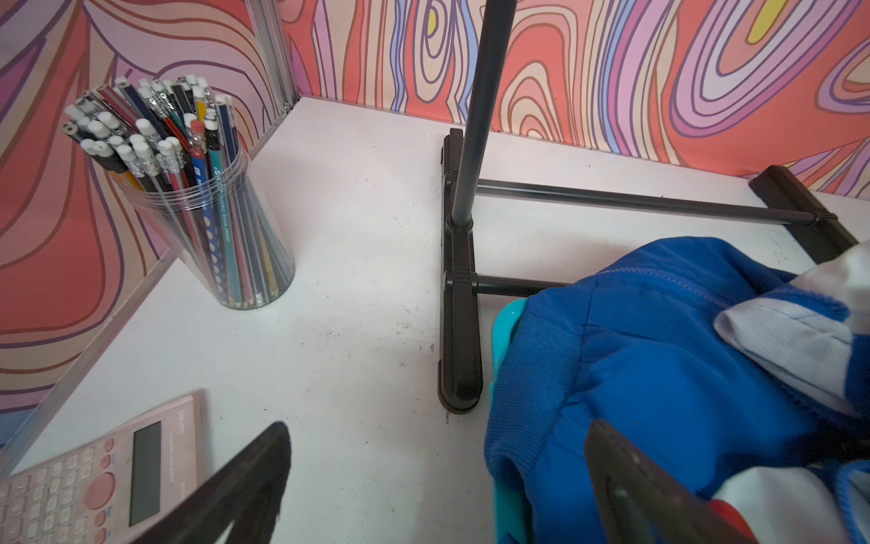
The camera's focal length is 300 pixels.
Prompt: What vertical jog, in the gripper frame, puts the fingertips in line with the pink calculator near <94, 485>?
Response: 143 mm down.

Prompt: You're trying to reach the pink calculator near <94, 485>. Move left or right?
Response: Left.

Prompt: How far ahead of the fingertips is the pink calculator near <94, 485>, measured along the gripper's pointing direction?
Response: Roughly 68 mm.

